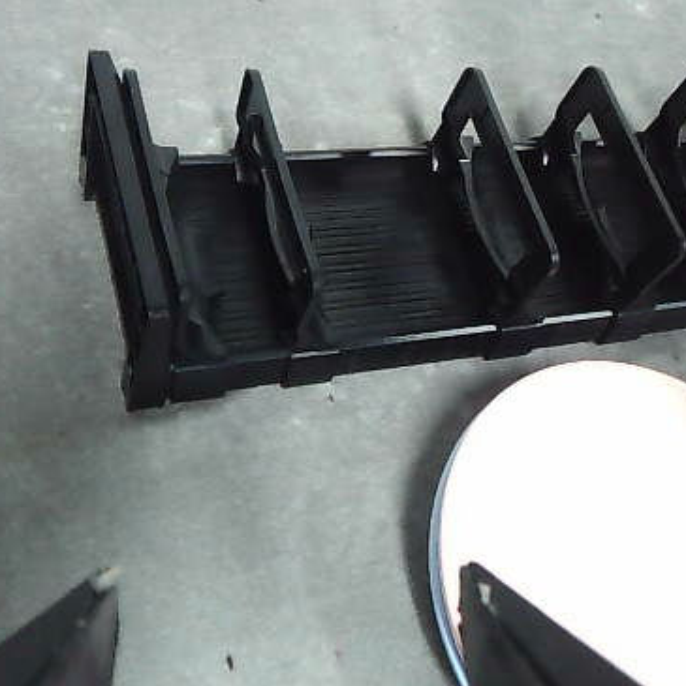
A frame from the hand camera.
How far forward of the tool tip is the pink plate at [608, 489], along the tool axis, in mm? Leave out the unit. 248
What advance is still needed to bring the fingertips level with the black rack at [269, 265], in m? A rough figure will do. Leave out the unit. 0.28
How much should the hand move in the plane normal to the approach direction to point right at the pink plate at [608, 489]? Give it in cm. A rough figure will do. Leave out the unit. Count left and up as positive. [-14, -11]
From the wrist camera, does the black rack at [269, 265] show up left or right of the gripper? left
